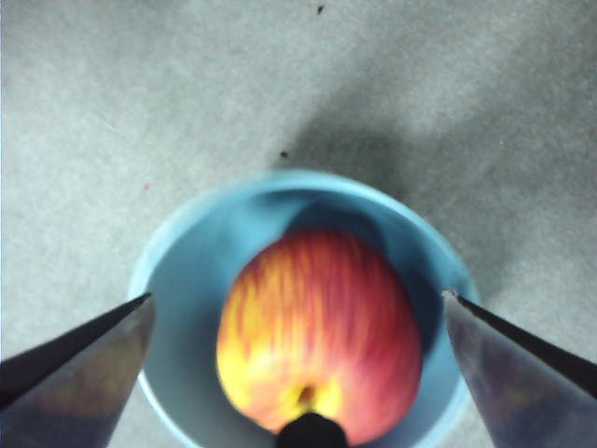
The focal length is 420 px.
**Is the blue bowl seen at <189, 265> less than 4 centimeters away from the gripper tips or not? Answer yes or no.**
no

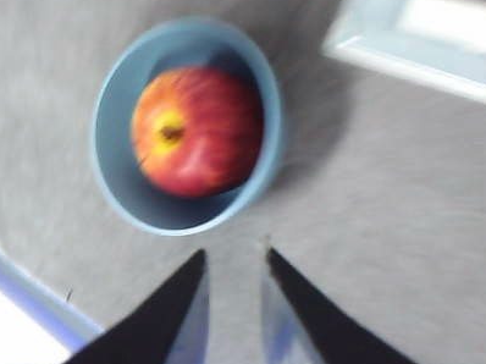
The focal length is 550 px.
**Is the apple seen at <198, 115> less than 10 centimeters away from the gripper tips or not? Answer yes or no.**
no

